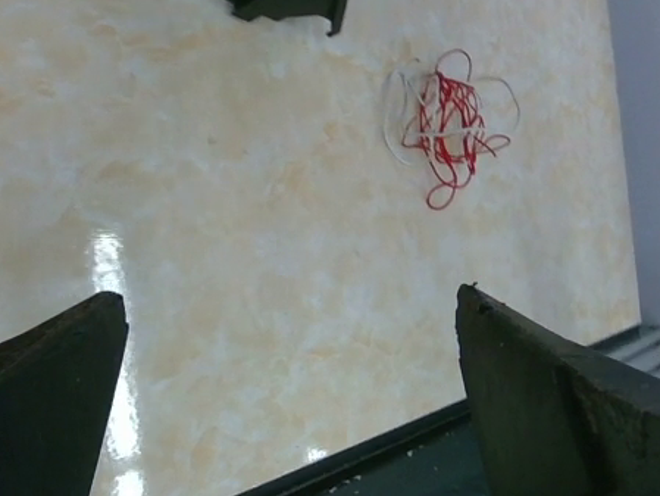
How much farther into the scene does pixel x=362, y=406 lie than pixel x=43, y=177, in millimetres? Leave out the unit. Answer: 139
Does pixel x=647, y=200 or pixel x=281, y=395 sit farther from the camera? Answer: pixel x=647, y=200
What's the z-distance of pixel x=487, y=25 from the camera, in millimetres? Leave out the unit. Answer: 529
